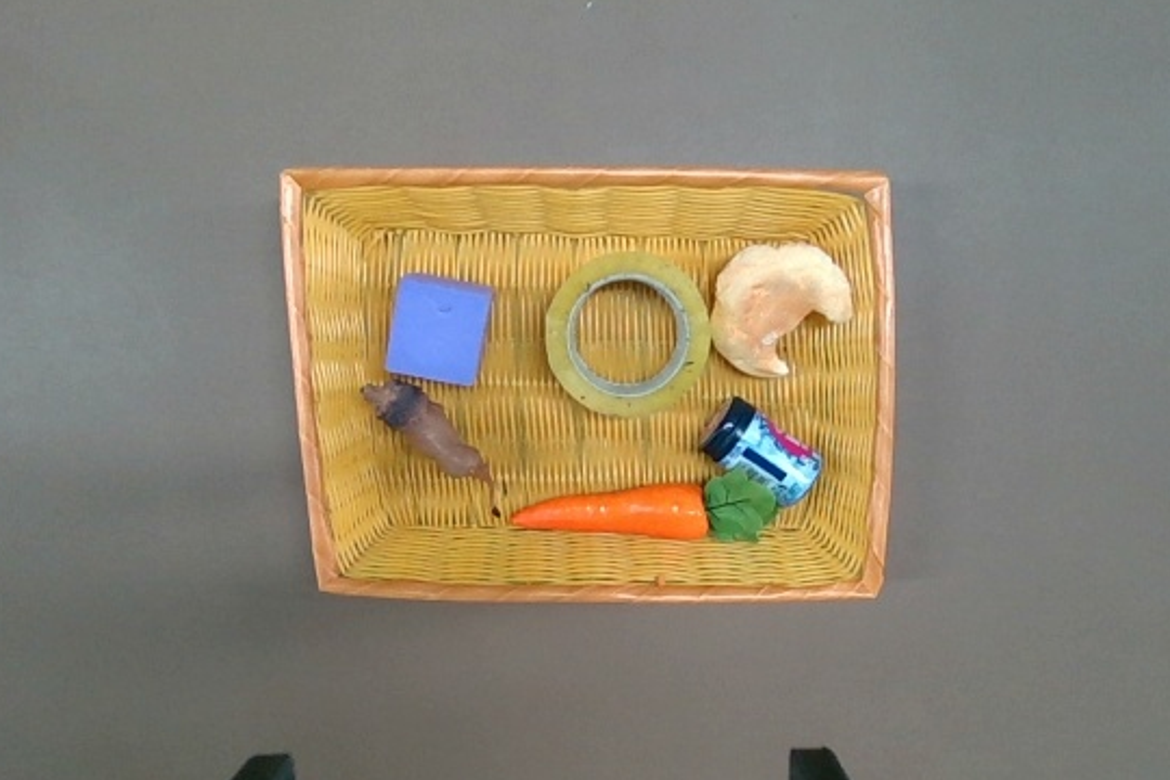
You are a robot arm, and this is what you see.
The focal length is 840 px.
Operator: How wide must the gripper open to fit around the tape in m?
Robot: about 0.109 m
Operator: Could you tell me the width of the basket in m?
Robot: about 0.396 m
